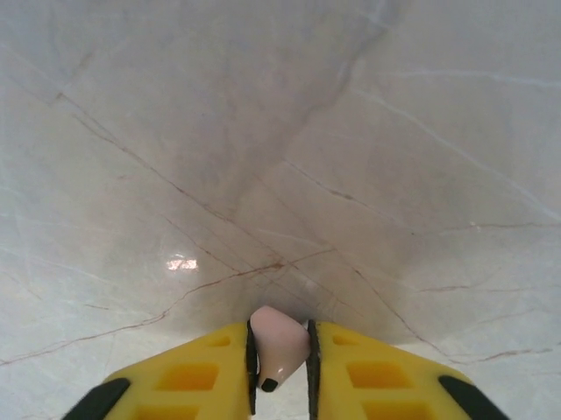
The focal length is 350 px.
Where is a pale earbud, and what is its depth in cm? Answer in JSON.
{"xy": [281, 339], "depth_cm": 8.4}
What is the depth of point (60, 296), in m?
0.093
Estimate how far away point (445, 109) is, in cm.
6.4
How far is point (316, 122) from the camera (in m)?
0.066
